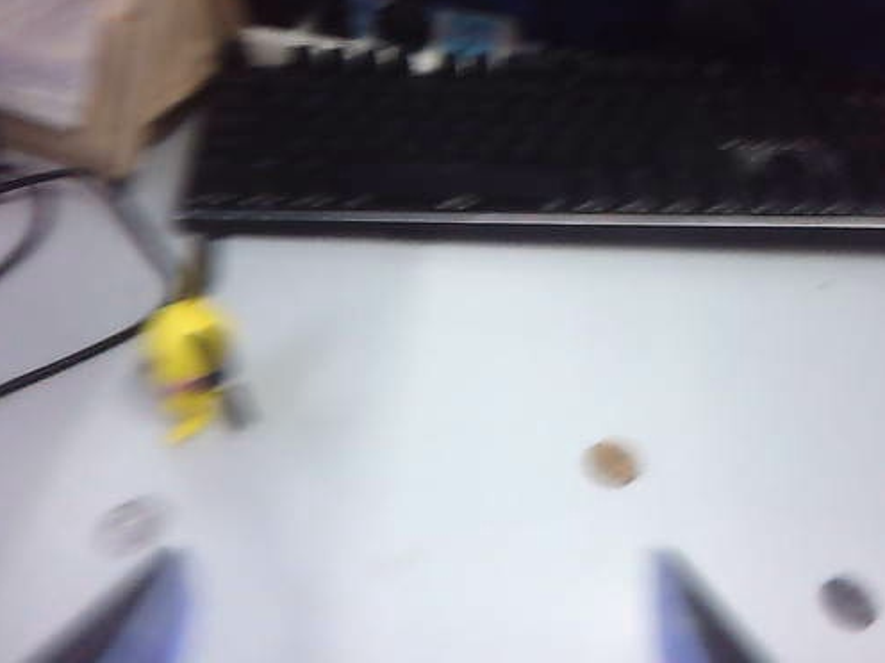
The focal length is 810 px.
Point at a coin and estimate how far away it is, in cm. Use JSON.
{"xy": [612, 464], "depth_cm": 31.6}
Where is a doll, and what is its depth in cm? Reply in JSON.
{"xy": [191, 362], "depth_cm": 27.5}
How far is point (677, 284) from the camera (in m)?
0.414
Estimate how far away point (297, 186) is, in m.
0.391
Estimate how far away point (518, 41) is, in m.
0.558
